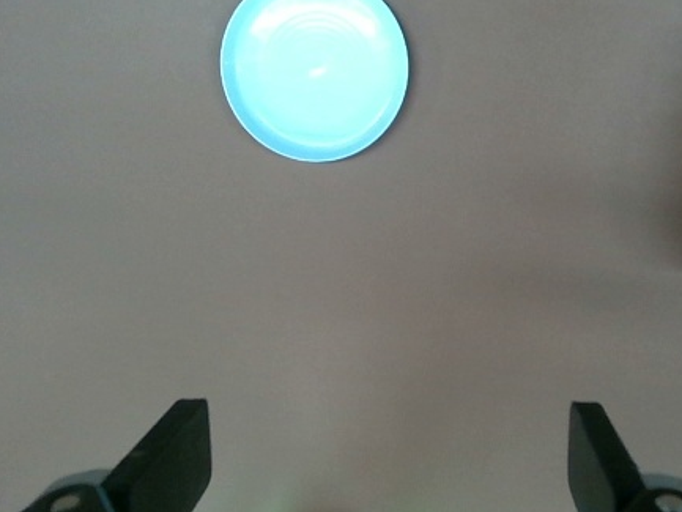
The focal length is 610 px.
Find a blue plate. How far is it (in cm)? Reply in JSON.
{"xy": [315, 52], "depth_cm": 60.4}
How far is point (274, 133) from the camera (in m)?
0.622
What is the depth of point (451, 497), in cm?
71.2
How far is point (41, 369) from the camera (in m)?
0.690
